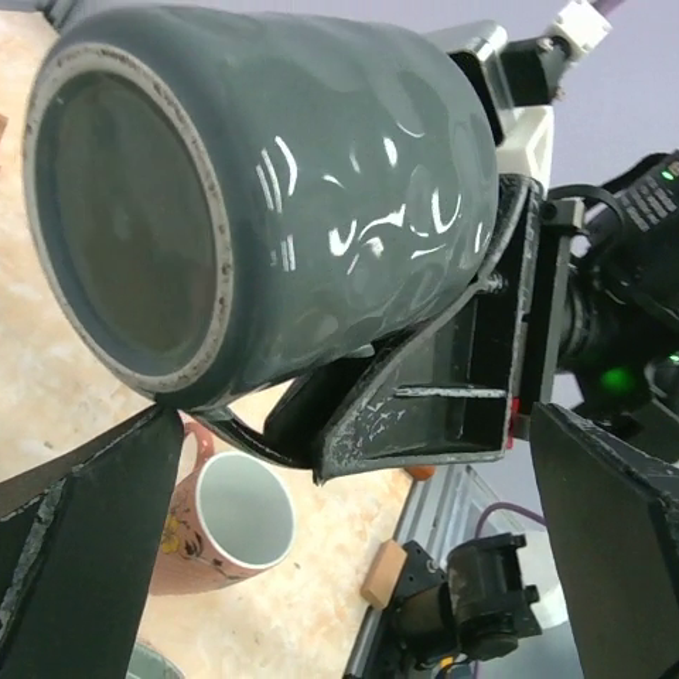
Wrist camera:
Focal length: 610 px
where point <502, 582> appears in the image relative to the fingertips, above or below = below
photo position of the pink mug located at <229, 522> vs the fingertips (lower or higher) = lower
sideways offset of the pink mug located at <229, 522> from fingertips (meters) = left 0.089
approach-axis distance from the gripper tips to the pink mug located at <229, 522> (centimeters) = 10.0
